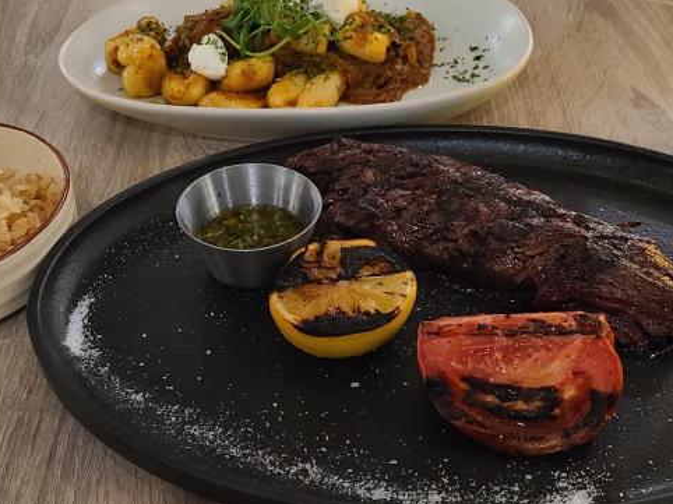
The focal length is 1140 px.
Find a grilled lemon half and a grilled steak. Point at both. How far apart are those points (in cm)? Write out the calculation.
Grilled lemon half: pixel (342, 298), depth: about 43.2 cm
Grilled steak: pixel (500, 236), depth: about 46.7 cm
Offset across the image: about 7.0 cm
Depth offset = 46.7 - 43.2 = 3.5 cm
Distance = sqrt(offset across the image^2 + depth offset^2) = sqrt(7.0^2 + 3.5^2) = 7.8 cm
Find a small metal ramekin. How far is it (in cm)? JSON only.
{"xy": [247, 194], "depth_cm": 50.4}
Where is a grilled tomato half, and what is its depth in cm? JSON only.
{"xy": [522, 377], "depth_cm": 39.4}
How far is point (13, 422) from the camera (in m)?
0.429
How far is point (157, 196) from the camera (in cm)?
52.2
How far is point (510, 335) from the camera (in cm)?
40.4
